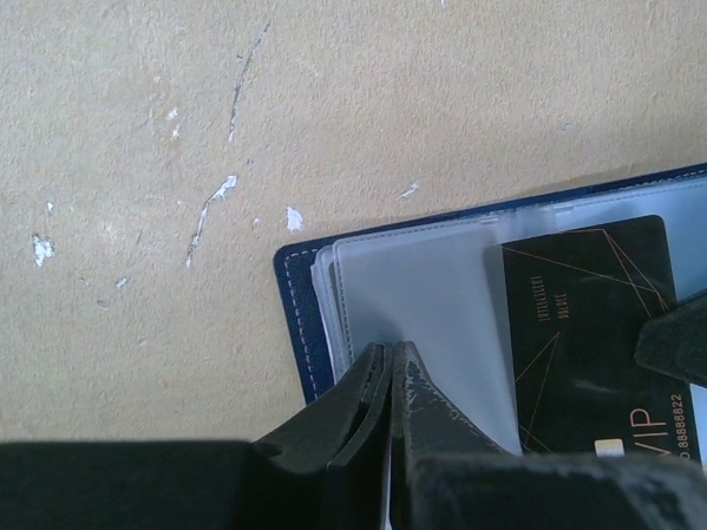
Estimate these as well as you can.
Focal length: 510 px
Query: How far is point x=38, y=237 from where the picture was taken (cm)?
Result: 15.6cm or so.
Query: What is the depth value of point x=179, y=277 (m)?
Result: About 0.158m from the camera.
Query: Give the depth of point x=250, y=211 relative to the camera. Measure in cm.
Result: 15.7cm, roughly.
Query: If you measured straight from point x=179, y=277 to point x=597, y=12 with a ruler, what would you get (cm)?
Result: Approximately 15.5cm.
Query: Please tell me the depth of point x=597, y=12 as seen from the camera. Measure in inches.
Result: Point x=597, y=12 sits about 6.1in away.
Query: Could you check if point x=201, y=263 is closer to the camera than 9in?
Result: yes
